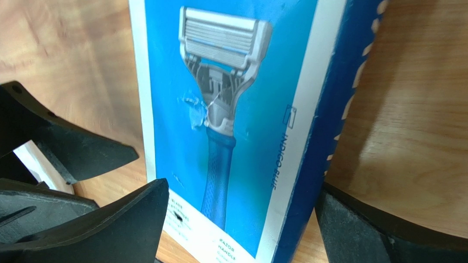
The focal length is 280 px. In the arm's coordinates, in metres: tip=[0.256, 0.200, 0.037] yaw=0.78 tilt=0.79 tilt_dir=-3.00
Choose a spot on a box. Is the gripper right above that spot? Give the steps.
Box: pixel (250, 64)
Spot straight below the gripper: (242, 187)
Offset right in the picture: about 0.011 m
Offset up in the picture: about 0.065 m
Picture right, in the arm's axes = (cos(yaw), sin(yaw)) = (cos(0.78), sin(0.78)) = (0.711, 0.703)
Picture up, in the arm's axes = (-sin(yaw), cos(yaw)) = (-0.703, 0.711)
Move = offset right * picture right + offset up * picture up = 0.011 * (0.711, 0.703) + 0.065 * (-0.703, 0.711) = (-0.038, 0.054) m
Target = tip + move = (0.256, 0.200) + (-0.038, 0.054) = (0.218, 0.254) m
Distance to move = sqrt((-0.038)^2 + 0.054^2) = 0.066 m
Lined up (within 0.02 m)? 0.066 >= 0.02, so no
